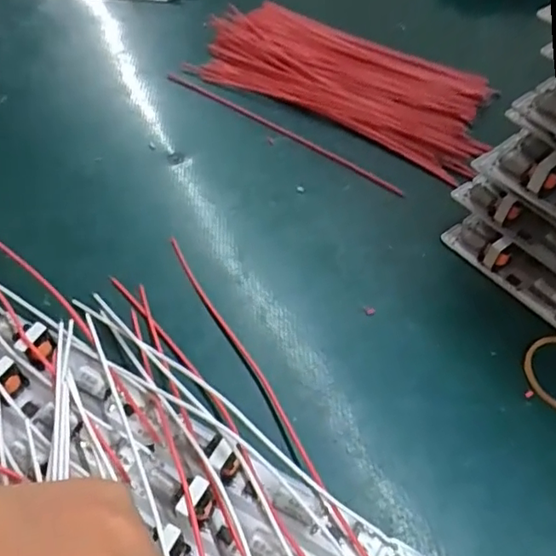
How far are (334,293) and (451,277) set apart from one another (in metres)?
0.051

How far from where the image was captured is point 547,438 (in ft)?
0.641

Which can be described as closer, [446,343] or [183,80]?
[446,343]

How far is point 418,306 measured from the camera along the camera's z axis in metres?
0.226

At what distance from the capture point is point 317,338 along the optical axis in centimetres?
21.5

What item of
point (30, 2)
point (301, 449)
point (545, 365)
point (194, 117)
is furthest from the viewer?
point (30, 2)

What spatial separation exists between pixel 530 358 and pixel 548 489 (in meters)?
0.048

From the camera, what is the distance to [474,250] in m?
0.241

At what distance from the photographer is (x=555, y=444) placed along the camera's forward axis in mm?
195

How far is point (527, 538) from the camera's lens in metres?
0.176

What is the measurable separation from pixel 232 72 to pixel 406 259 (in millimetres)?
147

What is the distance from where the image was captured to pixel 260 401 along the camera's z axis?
197 mm

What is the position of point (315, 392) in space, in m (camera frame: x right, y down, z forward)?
(0.013, 0.040, 0.202)

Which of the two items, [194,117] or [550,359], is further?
[194,117]

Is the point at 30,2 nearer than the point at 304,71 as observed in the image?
No

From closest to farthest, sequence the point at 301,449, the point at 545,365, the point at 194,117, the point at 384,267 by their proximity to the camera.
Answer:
1. the point at 301,449
2. the point at 545,365
3. the point at 384,267
4. the point at 194,117

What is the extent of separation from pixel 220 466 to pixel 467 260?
0.134 m

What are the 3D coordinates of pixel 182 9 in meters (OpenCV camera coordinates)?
(-0.059, -0.165, 0.354)

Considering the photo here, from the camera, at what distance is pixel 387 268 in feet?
0.778

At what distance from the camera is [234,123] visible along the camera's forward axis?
0.288m

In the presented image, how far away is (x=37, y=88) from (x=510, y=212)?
0.790 feet

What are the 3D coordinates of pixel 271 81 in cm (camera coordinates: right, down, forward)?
(-0.4, -10.5, 30.8)

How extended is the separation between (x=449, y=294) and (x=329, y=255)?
51mm
